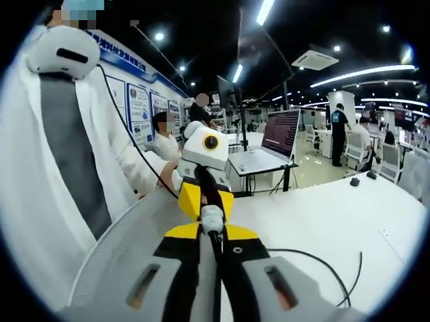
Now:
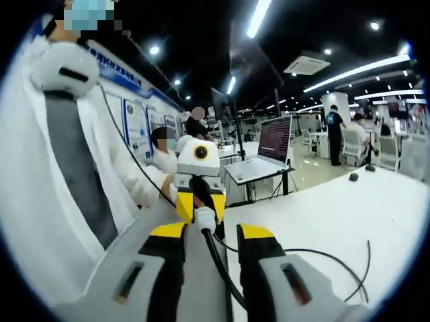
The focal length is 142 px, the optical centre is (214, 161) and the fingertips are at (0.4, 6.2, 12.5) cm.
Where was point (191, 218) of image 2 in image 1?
[197, 215]
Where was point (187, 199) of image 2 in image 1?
[194, 193]
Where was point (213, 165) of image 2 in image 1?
[221, 157]
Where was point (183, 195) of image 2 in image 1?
[190, 187]
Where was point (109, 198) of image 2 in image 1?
[103, 183]
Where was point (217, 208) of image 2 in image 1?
[225, 208]
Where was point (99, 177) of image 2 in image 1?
[95, 161]
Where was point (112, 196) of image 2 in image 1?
[107, 181]
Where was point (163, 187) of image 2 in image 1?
[162, 174]
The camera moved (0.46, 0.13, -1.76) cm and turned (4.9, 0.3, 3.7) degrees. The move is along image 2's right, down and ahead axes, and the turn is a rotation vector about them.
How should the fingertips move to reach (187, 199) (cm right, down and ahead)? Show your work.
In image 1: (194, 193)
Lens distortion: small
With the camera's turn undone = (194, 193) rotated by (-4.9, -0.3, -3.7) degrees = (195, 207)
Shift in x = 195 - 187 = 8 px, too small to triangulate
Depth by eye: about 16.1 cm
Right of the camera: about -3.2 cm
Down from the camera: about 4.5 cm
From the fingertips = (right, down, depth) - fingertips = (-3.2, 4.5, 16.1) - (0.4, 6.2, 12.5) = (-3.6, -1.7, 3.6) cm
Would the fingertips close on that exact spot? no
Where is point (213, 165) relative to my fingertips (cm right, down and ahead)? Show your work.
In image 1: (221, 157)
Lens distortion: small
With the camera's turn undone = (221, 157) rotated by (-4.9, -0.3, -3.7) degrees = (220, 169)
Shift in x = 220 - 213 = 7 px, too small to triangulate
Depth by eye: about 25.8 cm
Right of the camera = (x - centre x) * depth / focal length = (213 - 214) * 25.8 / 142 = -0.2 cm
Down from the camera = (y - centre y) * depth / focal length = (165 - 161) * 25.8 / 142 = 0.7 cm
From the fingertips = (right, down, depth) - fingertips = (-0.2, 0.7, 25.8) - (0.4, 6.2, 12.5) = (-0.6, -5.5, 13.3) cm
Would the fingertips close on that exact spot? no
